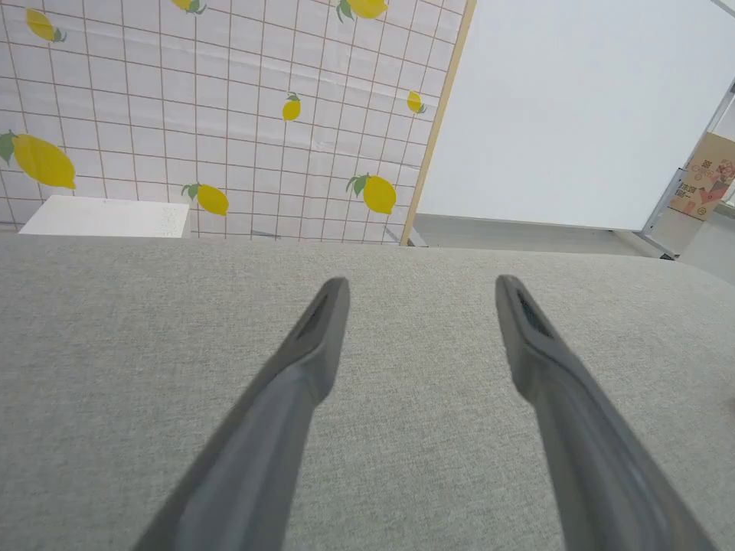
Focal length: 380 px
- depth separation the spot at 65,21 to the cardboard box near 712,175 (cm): 119.7
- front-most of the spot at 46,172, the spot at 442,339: spot at 442,339
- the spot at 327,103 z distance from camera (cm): 64.7
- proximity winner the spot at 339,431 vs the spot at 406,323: spot at 339,431
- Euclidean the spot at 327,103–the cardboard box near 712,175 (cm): 213.7
